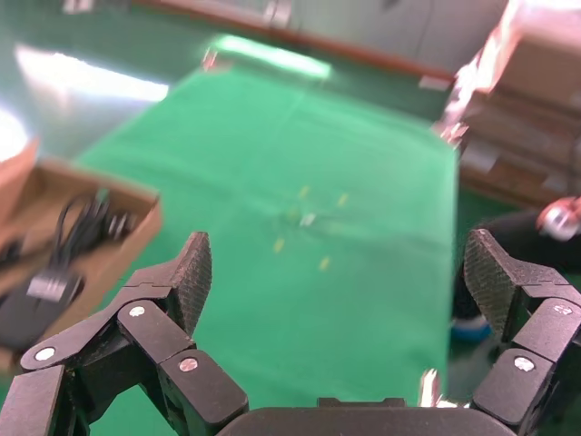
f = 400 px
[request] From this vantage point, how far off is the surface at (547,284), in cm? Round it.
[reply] The depth is 11 centimeters.
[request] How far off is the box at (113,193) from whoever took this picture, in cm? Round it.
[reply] Approximately 53 centimeters.
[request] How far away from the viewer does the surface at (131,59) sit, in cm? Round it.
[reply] The depth is 259 centimeters.
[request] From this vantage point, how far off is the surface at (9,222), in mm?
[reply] It's 519 millimeters away.
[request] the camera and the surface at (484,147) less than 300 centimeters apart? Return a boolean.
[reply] true
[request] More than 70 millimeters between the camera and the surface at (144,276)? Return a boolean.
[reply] true
